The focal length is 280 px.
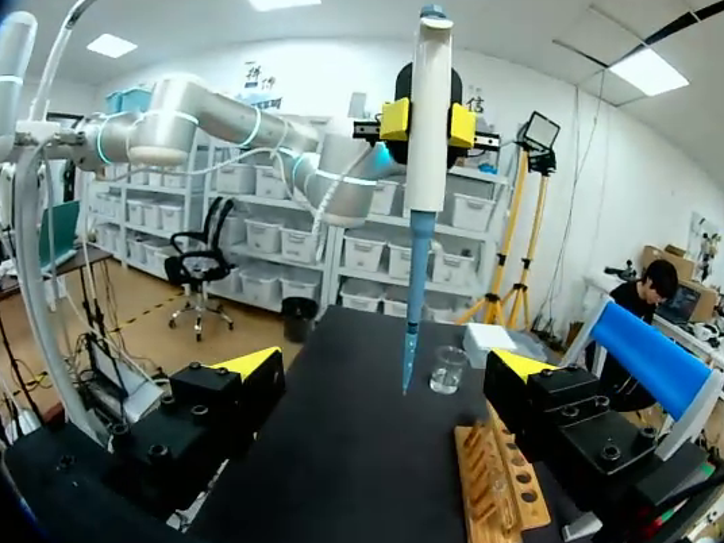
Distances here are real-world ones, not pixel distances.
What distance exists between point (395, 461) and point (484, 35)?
270.8 centimetres

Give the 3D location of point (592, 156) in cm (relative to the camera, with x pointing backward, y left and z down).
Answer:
(-194.1, -224.3, -110.4)

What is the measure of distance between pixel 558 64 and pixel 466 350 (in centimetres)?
264.8

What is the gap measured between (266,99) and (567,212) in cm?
308.9

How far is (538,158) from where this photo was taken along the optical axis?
1.75 metres

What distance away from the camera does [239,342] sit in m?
1.83

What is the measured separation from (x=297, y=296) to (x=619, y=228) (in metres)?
3.24

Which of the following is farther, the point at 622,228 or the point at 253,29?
the point at 622,228

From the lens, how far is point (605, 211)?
2.05m

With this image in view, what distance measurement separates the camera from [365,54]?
81.03 inches

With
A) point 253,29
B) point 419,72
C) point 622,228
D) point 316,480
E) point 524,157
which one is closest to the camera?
point 419,72

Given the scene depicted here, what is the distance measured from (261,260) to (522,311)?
2453 millimetres

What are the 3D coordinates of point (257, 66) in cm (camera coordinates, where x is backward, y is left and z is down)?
(-221.2, 112.7, -204.0)

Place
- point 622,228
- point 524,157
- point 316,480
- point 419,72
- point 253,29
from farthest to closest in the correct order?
point 622,228
point 253,29
point 524,157
point 316,480
point 419,72

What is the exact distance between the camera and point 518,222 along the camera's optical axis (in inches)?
86.36

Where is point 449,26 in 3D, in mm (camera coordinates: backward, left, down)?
(-108, -45, -135)

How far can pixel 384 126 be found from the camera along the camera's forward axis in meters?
0.17

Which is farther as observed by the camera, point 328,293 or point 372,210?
point 328,293

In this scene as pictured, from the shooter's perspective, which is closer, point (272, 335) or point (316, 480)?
point (316, 480)

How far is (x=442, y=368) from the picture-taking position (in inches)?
20.04

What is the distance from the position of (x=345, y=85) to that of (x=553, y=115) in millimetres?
1976

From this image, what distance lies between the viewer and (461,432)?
0.40 m

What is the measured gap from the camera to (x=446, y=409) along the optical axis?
1.559 feet
